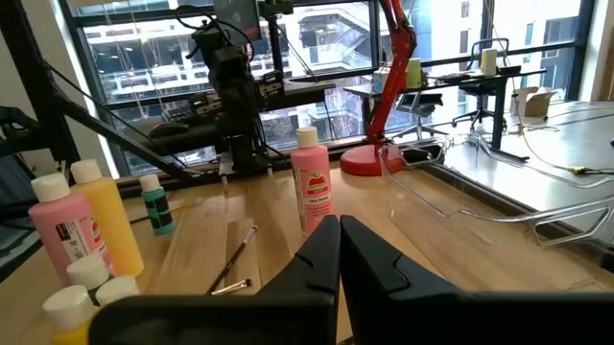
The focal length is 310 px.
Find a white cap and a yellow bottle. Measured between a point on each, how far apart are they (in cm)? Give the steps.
White cap: pixel (69, 308), depth ≈ 22.8 cm
Yellow bottle: pixel (97, 186), depth ≈ 36.6 cm
Difference in the image plane ≈ 11.3 cm
Depth difference = 36.6 - 22.8 = 13.8 cm
Total distance = sqrt(difference in the image plane^2 + depth difference^2) = sqrt(11.3^2 + 13.8^2) = 17.8 cm
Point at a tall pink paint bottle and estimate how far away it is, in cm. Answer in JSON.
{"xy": [62, 218], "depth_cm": 31.6}
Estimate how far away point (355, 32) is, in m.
3.523
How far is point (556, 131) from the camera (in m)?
3.384
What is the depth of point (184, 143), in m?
0.987
